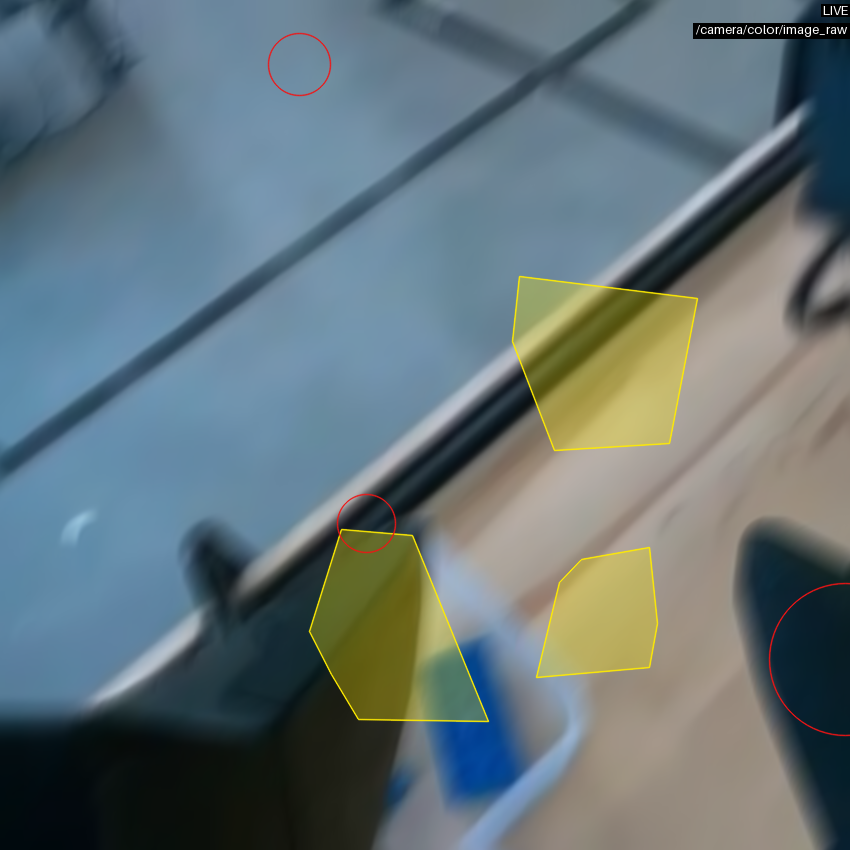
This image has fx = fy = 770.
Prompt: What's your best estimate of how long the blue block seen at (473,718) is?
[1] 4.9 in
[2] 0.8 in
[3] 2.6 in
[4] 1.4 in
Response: 3

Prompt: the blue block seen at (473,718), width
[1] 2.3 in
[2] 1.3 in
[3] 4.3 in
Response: 2

